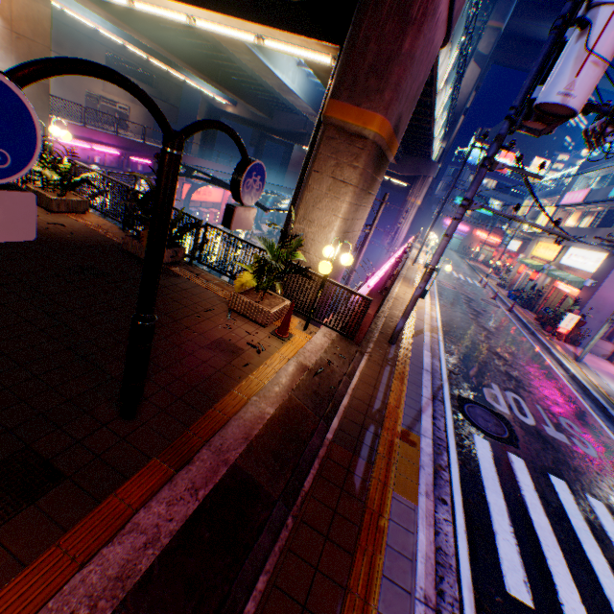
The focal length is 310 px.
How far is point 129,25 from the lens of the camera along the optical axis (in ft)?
65.9

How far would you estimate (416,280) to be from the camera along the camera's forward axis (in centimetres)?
1914

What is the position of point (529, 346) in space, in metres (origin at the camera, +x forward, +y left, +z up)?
(15.05, -10.89, -1.95)

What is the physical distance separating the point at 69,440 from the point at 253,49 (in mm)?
18816

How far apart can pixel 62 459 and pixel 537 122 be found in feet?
33.1

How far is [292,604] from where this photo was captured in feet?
9.21

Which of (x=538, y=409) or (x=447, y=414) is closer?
(x=447, y=414)

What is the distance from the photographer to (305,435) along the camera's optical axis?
4574 millimetres

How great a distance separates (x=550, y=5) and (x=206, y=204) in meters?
40.1

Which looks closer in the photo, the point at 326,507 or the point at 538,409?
the point at 326,507

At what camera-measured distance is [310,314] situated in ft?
23.5

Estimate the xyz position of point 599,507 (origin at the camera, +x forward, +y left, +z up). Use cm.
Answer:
(593, -564, -386)

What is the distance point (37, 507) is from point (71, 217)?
849 cm

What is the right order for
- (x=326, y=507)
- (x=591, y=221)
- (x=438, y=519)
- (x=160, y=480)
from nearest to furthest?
(x=160, y=480)
(x=326, y=507)
(x=438, y=519)
(x=591, y=221)

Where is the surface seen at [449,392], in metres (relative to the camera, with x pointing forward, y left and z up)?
(7.96, -3.69, -2.23)

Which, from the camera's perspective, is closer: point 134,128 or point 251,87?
point 251,87

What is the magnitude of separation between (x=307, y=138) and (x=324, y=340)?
3882 centimetres

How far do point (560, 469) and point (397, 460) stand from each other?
4506 mm

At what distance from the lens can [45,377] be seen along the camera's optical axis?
381cm

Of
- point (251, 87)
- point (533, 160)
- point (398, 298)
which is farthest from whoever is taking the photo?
point (533, 160)

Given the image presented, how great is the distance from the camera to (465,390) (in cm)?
838

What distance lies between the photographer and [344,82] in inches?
267

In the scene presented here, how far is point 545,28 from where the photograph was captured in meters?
31.0
